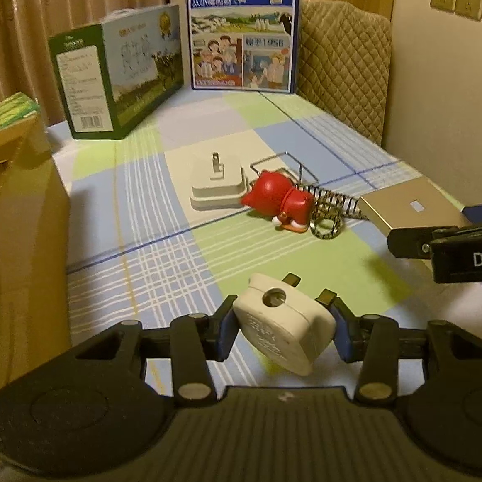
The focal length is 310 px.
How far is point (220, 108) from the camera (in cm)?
53.6
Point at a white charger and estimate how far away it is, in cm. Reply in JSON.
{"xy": [285, 323], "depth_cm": 11.1}
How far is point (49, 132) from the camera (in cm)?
48.2
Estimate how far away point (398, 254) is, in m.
0.187
